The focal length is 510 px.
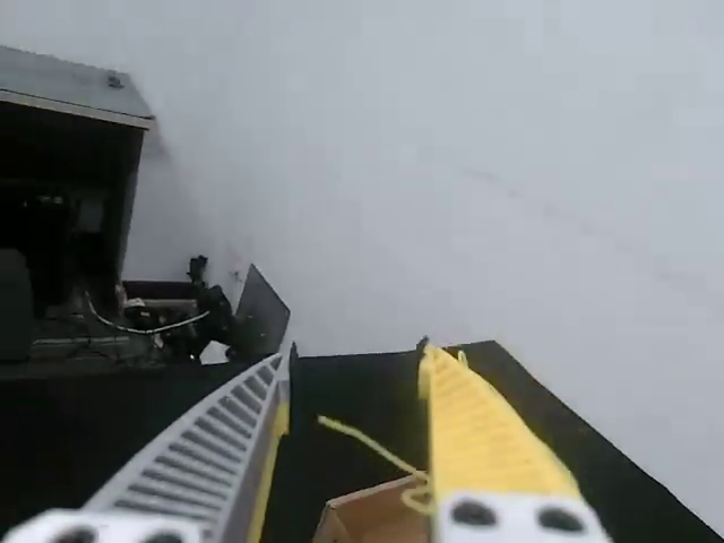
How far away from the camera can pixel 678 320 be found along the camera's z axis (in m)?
0.588

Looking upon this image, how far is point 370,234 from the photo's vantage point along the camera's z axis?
104.6 cm

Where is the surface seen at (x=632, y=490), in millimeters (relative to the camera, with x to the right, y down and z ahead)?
(320, 254, 580)

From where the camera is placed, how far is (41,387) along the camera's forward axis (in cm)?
46.4

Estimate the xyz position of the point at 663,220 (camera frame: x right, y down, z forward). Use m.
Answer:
(0.364, -0.051, 0.597)

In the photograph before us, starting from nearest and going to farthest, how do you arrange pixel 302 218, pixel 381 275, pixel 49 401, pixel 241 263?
pixel 49 401 → pixel 381 275 → pixel 302 218 → pixel 241 263

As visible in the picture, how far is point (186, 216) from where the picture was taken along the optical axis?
187.4cm

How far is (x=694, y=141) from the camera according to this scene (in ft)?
1.862

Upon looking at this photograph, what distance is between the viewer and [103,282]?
195.7 centimetres

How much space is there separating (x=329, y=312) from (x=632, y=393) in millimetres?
680

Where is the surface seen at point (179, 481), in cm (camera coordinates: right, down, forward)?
(-2.7, 3.5, 8.3)

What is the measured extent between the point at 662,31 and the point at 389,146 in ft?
1.610

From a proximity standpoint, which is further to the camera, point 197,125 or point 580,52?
point 197,125

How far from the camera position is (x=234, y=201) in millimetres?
1582

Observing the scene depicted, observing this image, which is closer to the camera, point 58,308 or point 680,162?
point 680,162

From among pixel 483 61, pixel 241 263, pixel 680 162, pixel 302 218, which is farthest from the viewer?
pixel 241 263

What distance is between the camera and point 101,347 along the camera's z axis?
1650 mm

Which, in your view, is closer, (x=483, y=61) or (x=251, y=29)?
(x=483, y=61)

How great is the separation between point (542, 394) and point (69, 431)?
1.884 ft

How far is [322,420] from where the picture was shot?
1.861ft

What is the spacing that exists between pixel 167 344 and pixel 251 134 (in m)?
0.746

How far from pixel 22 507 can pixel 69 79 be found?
1898mm

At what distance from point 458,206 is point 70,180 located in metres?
1.550
